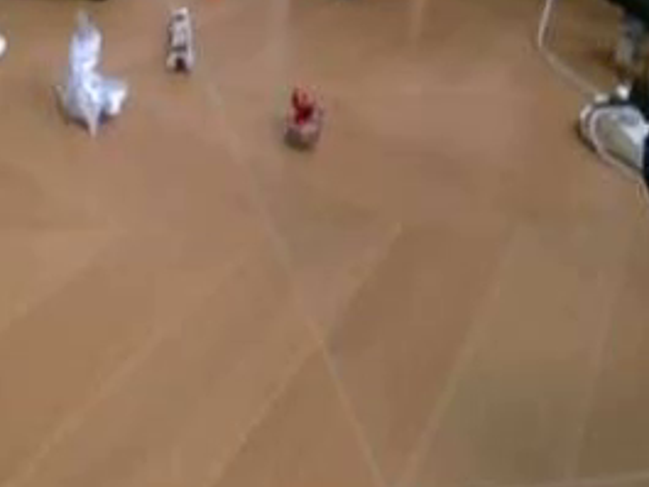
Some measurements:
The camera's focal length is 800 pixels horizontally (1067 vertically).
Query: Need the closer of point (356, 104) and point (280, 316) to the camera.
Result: point (280, 316)
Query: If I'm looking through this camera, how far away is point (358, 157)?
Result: approx. 126.1 cm
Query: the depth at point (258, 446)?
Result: approx. 77.6 cm
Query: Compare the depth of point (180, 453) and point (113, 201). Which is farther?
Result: point (113, 201)
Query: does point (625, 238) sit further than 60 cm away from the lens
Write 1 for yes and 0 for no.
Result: 1
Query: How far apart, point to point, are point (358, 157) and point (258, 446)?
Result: approx. 55.7 cm
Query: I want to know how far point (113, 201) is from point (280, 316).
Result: approx. 27.1 cm
